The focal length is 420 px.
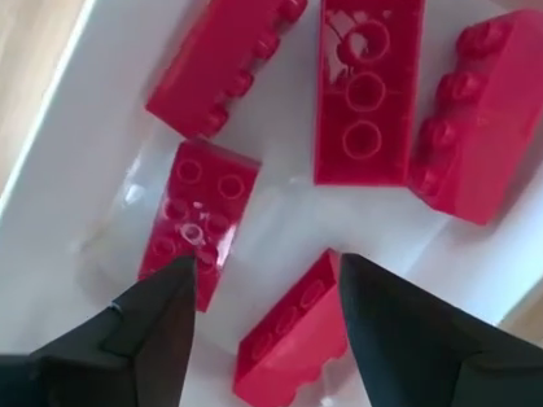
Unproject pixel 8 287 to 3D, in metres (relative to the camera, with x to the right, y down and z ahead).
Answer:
(-0.084, 0.027, 0.127)

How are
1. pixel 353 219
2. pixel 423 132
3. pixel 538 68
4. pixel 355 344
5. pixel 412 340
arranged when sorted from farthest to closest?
pixel 353 219, pixel 423 132, pixel 538 68, pixel 355 344, pixel 412 340

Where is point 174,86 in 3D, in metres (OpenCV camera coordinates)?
(-0.032, -0.039, 0.136)

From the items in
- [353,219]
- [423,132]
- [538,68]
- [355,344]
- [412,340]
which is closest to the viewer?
[412,340]

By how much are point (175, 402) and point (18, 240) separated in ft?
0.233

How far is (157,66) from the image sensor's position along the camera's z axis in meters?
0.138

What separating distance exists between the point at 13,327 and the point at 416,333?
0.133 m

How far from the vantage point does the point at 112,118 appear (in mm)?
133

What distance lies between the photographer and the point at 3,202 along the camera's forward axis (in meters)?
0.099

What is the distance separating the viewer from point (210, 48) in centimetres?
13.4

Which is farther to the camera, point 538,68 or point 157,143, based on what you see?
point 157,143

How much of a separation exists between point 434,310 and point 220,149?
0.353 ft

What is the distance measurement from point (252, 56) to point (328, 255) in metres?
0.085

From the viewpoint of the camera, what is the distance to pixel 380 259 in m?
0.185

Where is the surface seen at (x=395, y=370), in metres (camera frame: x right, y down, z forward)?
(0.023, 0.031, 0.081)

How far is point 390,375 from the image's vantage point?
8.2 cm

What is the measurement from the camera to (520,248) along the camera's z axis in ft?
0.453

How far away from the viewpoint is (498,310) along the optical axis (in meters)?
0.132

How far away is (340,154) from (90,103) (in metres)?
0.082

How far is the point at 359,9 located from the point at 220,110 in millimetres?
55

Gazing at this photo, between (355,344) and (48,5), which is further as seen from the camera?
(48,5)

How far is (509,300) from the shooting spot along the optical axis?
0.427ft

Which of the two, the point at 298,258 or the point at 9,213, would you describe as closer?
the point at 9,213
